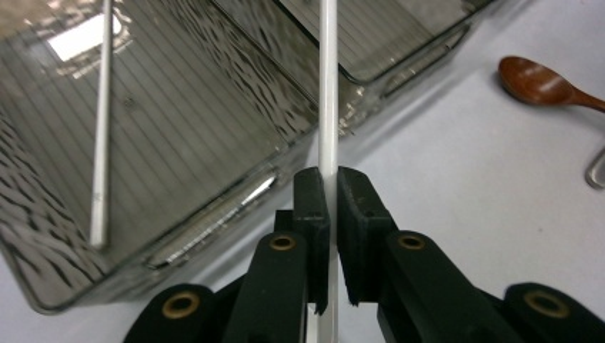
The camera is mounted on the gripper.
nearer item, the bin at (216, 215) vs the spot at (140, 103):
The bin at (216, 215).
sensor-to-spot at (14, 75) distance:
24.1 centimeters.
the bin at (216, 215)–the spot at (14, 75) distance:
22.3 centimeters.
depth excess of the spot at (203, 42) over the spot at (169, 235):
11.0 centimeters.
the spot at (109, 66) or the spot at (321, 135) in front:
The spot at (321, 135).
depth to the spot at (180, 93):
24.7 centimeters.
